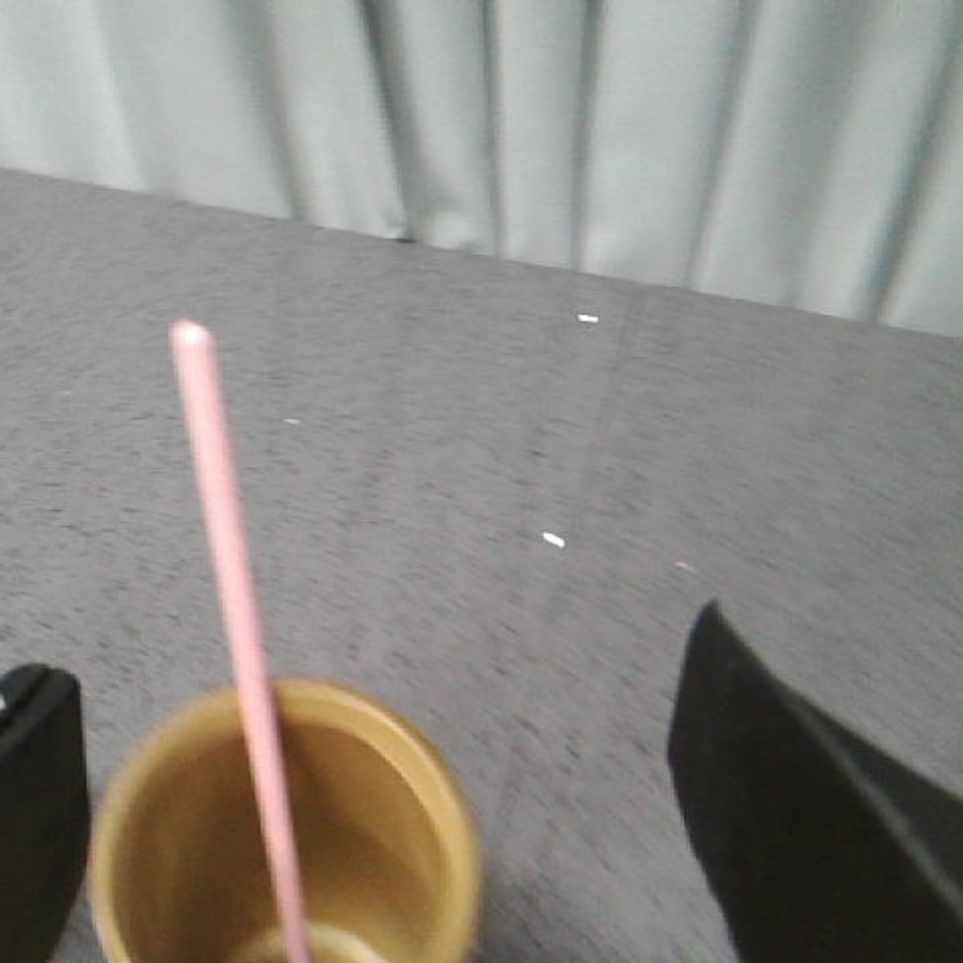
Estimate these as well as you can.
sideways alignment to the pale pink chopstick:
left: 1.5 inches
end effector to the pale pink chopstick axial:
4.5 inches
